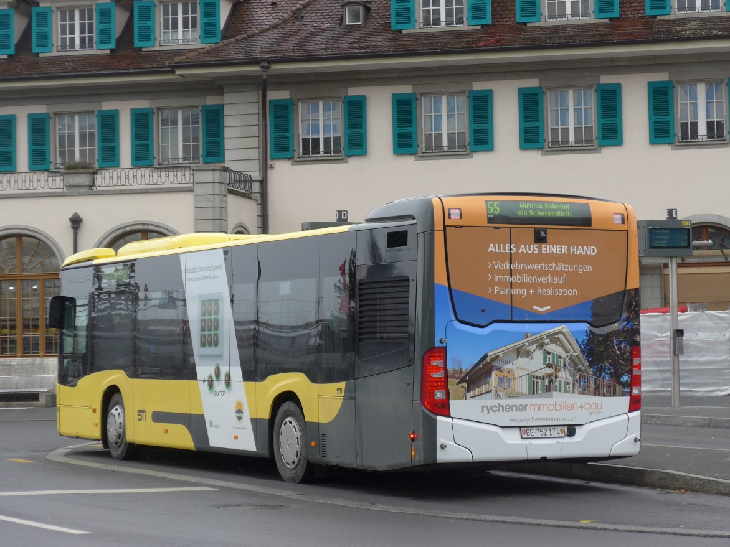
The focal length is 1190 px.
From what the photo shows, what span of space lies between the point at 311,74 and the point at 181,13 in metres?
4.95

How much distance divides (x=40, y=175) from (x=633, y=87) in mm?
15783

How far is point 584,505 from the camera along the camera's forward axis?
1055cm

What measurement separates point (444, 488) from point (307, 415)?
5.26 feet

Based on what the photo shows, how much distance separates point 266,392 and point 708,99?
19.3m

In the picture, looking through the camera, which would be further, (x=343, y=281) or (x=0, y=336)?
(x=0, y=336)

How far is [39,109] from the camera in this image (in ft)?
107

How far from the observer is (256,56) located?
3017 cm

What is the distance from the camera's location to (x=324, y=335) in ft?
39.7

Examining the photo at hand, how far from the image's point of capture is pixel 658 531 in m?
8.97

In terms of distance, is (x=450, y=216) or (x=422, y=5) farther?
(x=422, y=5)

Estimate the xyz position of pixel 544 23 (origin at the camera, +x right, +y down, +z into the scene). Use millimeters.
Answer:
(4510, -6306, 29851)

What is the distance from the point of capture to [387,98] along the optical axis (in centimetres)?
3022

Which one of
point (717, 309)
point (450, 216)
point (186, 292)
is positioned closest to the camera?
point (450, 216)

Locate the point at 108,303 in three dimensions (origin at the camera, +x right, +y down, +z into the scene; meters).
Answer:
(-3.59, 0.42, 16.56)

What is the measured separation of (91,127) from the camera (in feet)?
107

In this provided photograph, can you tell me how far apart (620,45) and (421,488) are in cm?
1869

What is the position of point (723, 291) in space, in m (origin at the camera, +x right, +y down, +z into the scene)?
(8.74, 0.44, 28.89)

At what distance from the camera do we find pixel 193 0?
107 feet

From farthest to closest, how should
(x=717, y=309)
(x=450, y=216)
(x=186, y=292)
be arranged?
(x=717, y=309) → (x=186, y=292) → (x=450, y=216)

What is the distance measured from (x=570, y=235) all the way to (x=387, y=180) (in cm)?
1901

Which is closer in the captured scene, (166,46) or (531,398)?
(531,398)

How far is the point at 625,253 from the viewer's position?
38.3 ft
